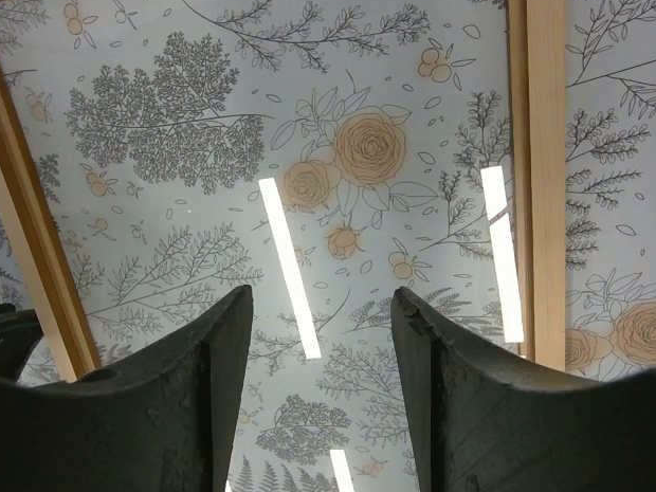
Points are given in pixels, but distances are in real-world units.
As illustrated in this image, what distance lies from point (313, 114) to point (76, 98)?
15.2cm

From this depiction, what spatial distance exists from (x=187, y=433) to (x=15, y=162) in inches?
10.92

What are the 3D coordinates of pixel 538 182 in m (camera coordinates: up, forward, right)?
(0.032, 0.208, 0.105)

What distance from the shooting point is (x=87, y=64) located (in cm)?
24.5

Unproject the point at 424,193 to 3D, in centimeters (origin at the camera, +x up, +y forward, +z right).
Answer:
(2.9, 22.6, 5.3)

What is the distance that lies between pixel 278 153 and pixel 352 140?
1.70 inches

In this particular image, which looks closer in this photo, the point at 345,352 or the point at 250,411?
the point at 345,352

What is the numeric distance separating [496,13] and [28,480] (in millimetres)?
231

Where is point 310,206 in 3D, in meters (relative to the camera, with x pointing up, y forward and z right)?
(0.023, 0.242, -0.010)

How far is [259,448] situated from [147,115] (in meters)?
0.24

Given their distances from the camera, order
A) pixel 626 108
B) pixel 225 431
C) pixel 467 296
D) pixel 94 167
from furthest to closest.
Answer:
pixel 94 167 → pixel 467 296 → pixel 626 108 → pixel 225 431

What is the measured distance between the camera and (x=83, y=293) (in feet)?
0.98

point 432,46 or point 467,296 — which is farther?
point 467,296

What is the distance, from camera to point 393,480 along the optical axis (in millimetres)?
287

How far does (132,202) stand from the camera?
26.7 cm

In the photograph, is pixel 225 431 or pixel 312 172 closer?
pixel 225 431

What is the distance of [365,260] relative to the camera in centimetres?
24.4

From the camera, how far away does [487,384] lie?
6.6 cm

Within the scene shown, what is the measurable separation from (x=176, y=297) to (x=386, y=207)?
0.15 meters

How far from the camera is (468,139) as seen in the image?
21.3cm

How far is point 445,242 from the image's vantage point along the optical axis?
0.23 m

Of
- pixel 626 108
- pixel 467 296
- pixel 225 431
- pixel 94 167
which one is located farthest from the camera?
pixel 94 167

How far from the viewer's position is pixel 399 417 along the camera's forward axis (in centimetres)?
27.1
